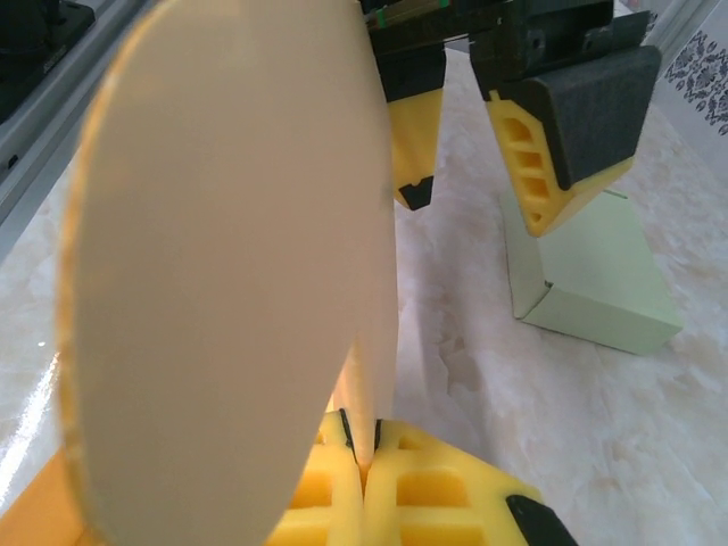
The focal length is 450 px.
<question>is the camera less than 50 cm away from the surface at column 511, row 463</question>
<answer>yes</answer>
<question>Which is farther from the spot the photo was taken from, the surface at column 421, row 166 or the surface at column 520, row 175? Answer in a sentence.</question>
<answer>Ranking the surface at column 421, row 166 and the surface at column 520, row 175 by depth, the farther comes out as the surface at column 421, row 166.</answer>
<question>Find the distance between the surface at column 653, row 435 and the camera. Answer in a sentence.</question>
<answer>Seen from the camera, the surface at column 653, row 435 lies at a depth of 29.2 cm.</answer>
